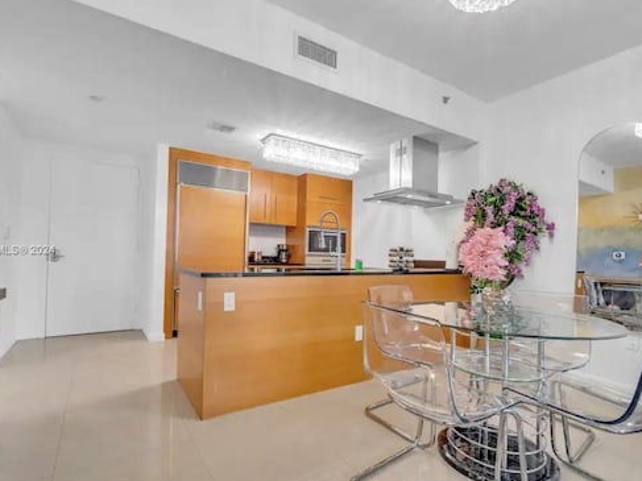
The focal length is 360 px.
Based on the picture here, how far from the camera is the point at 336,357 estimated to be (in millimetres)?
2744

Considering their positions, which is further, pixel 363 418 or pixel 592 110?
pixel 592 110

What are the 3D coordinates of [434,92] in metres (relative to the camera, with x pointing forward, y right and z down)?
(3.30, 1.02, -1.33)

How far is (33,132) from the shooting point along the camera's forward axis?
12.0ft

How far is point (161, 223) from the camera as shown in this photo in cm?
395

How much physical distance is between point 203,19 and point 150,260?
2709 mm

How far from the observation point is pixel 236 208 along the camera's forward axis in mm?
4468

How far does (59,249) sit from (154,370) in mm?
2143

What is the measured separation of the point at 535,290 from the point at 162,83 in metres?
3.62

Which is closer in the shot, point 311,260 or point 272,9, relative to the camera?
point 272,9

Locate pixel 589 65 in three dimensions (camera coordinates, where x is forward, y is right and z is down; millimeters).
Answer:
(3078, 2217, -1445)

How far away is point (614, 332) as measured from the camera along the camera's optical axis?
174 centimetres

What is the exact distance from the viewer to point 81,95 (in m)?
2.81

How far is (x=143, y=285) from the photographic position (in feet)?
14.2

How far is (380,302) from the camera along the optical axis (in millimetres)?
2265

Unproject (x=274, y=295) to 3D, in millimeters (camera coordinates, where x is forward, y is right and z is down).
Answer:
(2462, -327, 389)

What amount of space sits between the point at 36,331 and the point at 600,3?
19.0ft

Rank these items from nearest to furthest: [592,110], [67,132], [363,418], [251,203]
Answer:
[363,418], [592,110], [67,132], [251,203]

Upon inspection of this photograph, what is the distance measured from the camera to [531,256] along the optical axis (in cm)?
341

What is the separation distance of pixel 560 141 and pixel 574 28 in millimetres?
951

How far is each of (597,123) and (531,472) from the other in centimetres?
277

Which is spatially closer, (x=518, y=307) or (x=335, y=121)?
(x=518, y=307)

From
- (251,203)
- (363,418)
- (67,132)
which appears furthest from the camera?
(251,203)
